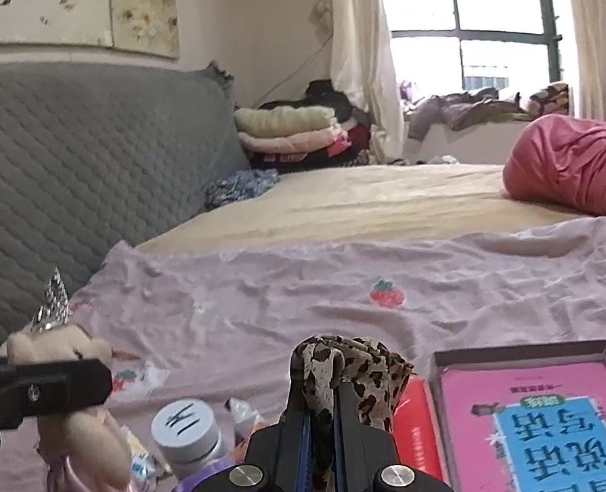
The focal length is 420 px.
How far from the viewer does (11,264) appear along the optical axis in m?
0.69

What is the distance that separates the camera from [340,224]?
3.501 ft

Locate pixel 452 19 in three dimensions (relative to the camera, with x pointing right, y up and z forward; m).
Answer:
(1.294, 2.065, 3.181)

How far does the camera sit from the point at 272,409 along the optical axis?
421 mm

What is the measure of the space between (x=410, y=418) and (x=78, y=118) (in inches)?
42.70

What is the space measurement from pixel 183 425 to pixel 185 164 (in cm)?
132.8

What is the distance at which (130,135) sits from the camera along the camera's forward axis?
119.5cm

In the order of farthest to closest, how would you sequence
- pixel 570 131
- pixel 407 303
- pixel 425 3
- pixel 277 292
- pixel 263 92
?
pixel 425 3, pixel 263 92, pixel 570 131, pixel 277 292, pixel 407 303

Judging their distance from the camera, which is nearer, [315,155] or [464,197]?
[464,197]

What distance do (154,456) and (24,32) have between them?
125.5cm

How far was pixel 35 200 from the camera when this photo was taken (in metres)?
0.79

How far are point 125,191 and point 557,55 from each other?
12.513 feet

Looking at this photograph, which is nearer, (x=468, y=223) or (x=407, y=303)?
(x=407, y=303)

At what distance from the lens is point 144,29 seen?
5.294 feet

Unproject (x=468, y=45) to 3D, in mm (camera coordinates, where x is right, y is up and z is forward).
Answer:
(1451, 1844, 3244)

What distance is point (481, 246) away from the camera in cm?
76.5

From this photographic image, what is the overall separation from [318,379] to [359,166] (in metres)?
1.93

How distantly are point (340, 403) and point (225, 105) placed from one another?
204.1 centimetres

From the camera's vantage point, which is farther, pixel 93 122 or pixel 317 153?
pixel 317 153

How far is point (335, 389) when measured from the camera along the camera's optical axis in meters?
0.12

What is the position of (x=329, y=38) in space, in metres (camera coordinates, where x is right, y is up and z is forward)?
(0.175, 1.525, 2.800)

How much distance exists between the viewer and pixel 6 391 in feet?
0.31

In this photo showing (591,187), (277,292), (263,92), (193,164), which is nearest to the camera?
(277,292)
